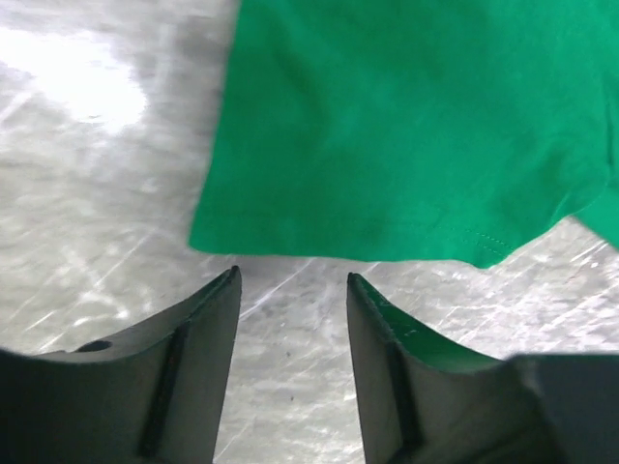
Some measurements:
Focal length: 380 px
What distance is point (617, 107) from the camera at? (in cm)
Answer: ~17.5 centimeters
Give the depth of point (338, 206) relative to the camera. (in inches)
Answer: ~6.8 inches
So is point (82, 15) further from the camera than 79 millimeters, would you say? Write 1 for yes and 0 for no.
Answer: 1
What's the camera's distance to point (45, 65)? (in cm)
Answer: ~12.2 centimeters
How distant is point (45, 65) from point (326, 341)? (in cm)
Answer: ~18.5 centimeters
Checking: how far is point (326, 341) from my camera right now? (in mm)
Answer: ~225 millimeters
